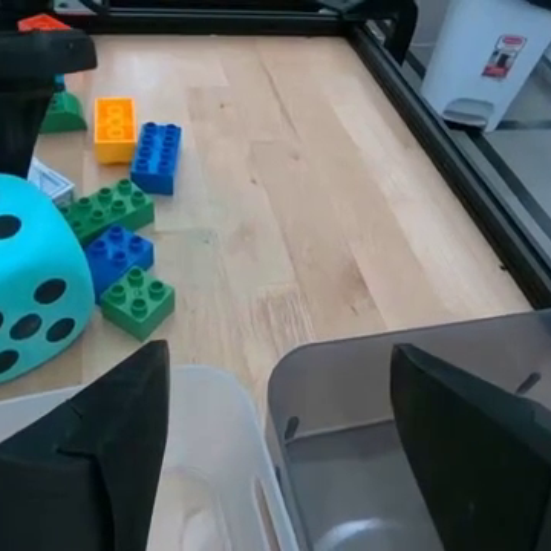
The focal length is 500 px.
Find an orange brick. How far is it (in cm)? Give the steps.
Position in the image: (115, 121)
Opposite edges: (94, 130), (135, 130)
Size in pixels = 135 - 94 = 41 px
Physical size ≈ 3.3 cm
Depth = focal length * physical size / size in pixels = 500 * 3.3 / 41 = 40.2 cm
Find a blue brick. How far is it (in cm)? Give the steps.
Position in the image: (155, 155)
Opposite edges: (135, 155), (176, 161)
Size in pixels = sqrt((176 - 135)^2 + (161 - 155)^2) = 41 px
Physical size ≈ 3.1 cm
Depth = focal length * physical size / size in pixels = 500 * 3.1 / 41 = 37.8 cm
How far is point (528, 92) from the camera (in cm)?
234.4
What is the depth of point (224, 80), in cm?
49.4
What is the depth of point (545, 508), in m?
0.060
